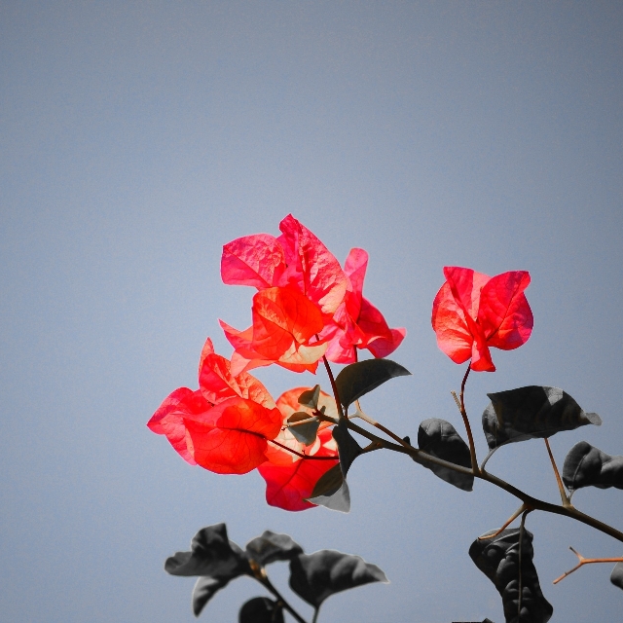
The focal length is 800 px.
- depth reading for the dark green leaf @ x=531, y=415: 28 cm.
- sensor-to-thin twig @ x=467, y=422 distance: 28 cm.
- depth of the spot at x=318, y=279: 31 cm.
- direct distance the spot at x=501, y=293–the thorn on branch @ x=604, y=560: 10 cm.
